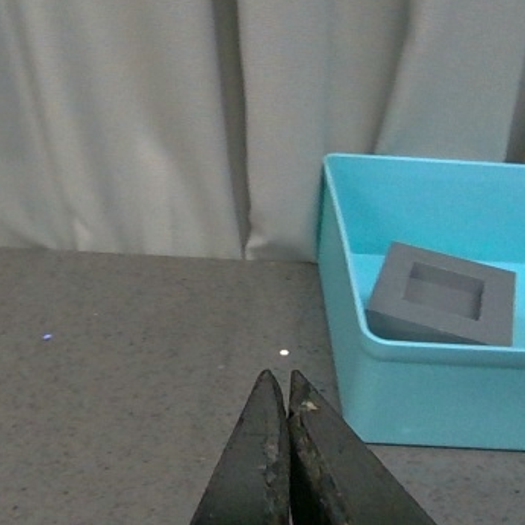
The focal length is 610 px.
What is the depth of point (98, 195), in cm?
54.9
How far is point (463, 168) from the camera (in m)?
0.529
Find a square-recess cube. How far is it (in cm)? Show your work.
Pixel: (432, 295)
Edge pixels: (373, 289), (512, 298)
Span in pixels = √((512 − 373)² + (298 − 289)²) = 139 px
Actual span ≈ 9.5 cm
Distance from the camera = focal length × actual span / span in pixels = 610 × 9.5 / 139 = 41.7 cm
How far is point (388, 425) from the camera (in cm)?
38.5
